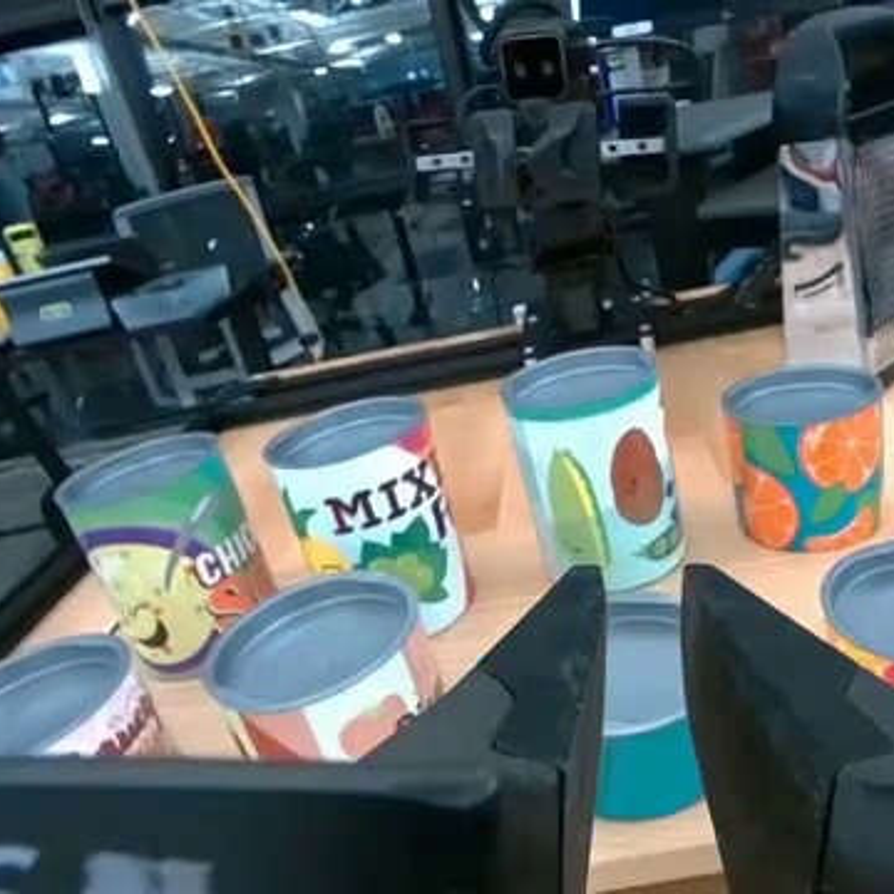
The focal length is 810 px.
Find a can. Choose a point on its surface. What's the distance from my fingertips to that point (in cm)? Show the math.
Where the fingertips would meet: at (638, 597), depth: about 11.0 cm
Can: at (582, 401), depth: about 31.6 cm
Forward = object depth - fingertip depth = 31.6 - 11.0 = 20.6 cm
Right of the fingertips: about -0.3 cm
Down from the fingertips: about -4.1 cm
Straight-line distance = sqrt(forward^2 + right^2 + down^2) = sqrt(20.6^2 + (-0.3)^2 + (-4.1)^2) = 21.0 cm
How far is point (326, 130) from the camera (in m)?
3.25
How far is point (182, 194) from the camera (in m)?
2.46
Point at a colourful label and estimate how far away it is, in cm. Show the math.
Location: (808, 468)
Edges: (735, 490), (883, 474)
Size in pixels = sqrt((883 - 735)^2 + (490 - 474)^2) = 149 px
True size: about 5.9 cm
Depth = focal length * true size / size in pixels = 810 * 5.9 / 149 = 32.1 cm
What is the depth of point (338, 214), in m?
3.33
